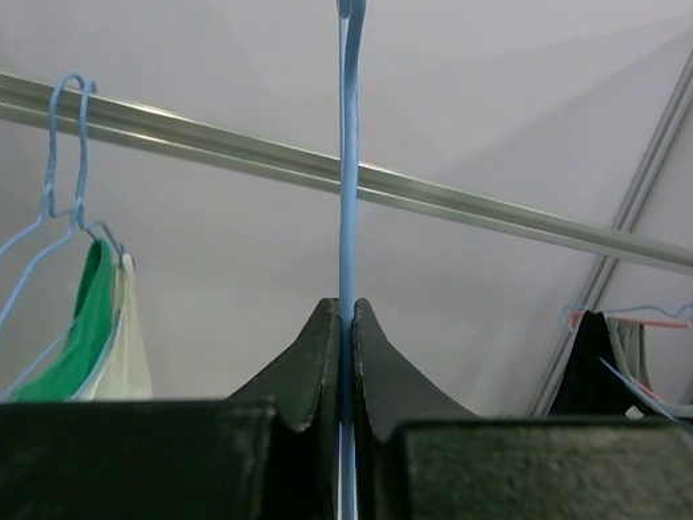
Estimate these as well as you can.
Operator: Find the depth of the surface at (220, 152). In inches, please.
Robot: around 15.5 inches
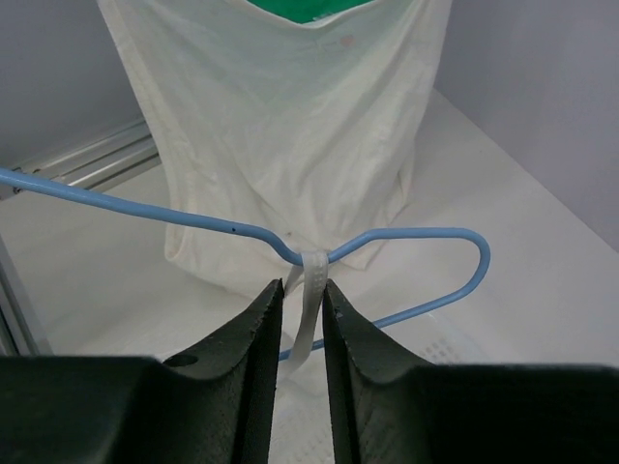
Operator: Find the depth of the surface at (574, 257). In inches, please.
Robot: around 21.6 inches
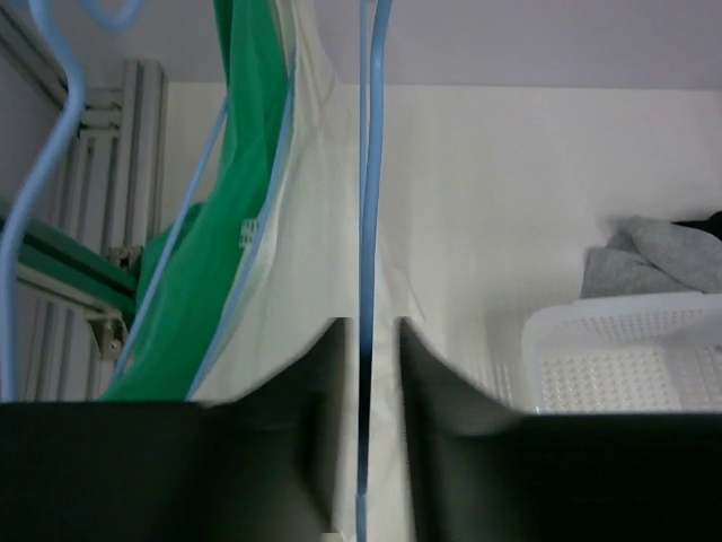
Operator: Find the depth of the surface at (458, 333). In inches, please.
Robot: around 20.6 inches
